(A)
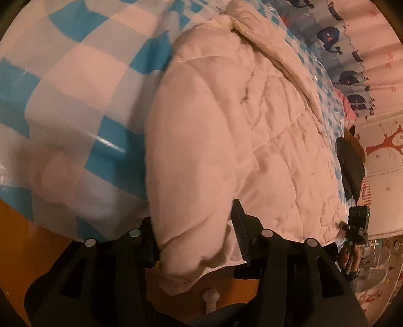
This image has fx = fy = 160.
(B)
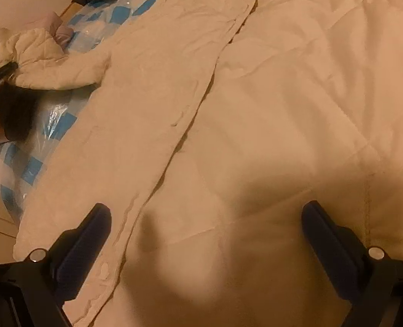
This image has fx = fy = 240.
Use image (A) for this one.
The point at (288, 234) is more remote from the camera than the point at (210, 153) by 0.11 m.
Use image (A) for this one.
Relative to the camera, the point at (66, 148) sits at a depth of 0.08 m.
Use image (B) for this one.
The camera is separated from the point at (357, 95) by 0.11 m.
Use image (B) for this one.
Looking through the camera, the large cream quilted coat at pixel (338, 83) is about 0.12 m away.
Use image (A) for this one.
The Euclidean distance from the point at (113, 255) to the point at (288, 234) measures 0.24 m.
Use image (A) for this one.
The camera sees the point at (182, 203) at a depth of 0.08 m.
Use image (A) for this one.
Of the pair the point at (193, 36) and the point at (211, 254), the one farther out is the point at (193, 36).
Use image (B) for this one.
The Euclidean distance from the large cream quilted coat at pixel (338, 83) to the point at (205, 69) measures 0.12 m.
